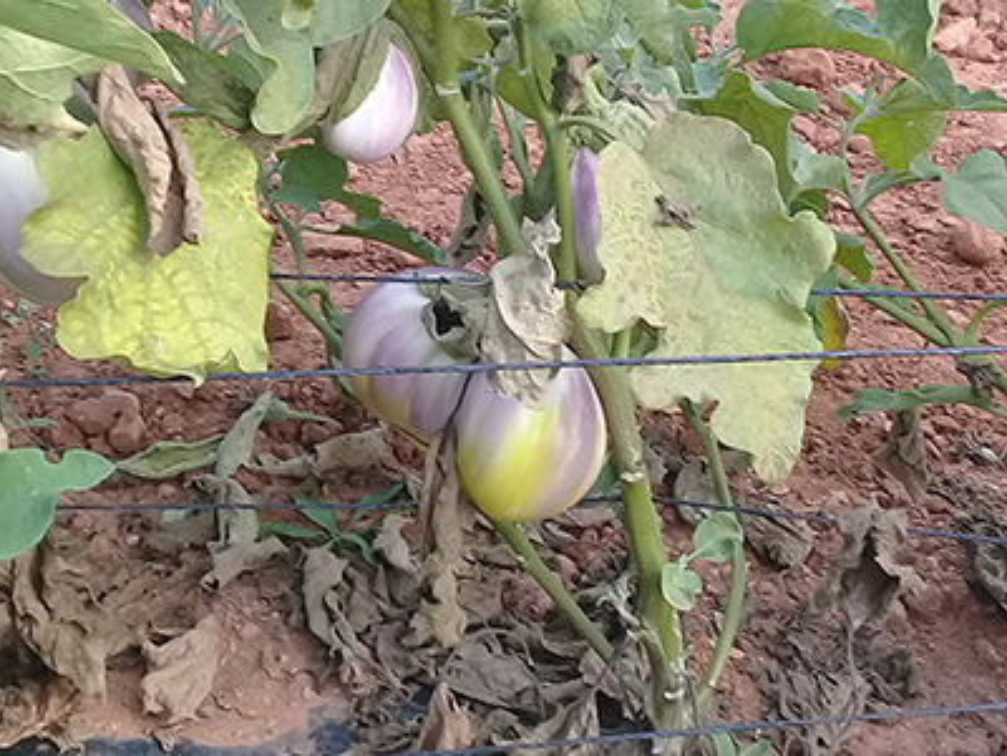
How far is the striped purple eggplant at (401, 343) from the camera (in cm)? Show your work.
Endpoints: (422, 269), (422, 443)
Real span ≈ 10.5 cm
Apparent span = 443 − 269 = 174 px
Focal length ≈ 1790 px
Distance = focal length × real span / apparent span = 1790 × 10.5 / 174 = 108.0 cm
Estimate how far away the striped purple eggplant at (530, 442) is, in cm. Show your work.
Endpoints: (561, 368), (560, 513)
Real span ≈ 8.3 cm
Apparent span = √((561 − 560)² + (513 − 368)²) = 145 px
Distance = focal length × real span / apparent span = 1790 × 8.3 / 145 = 102.5 cm
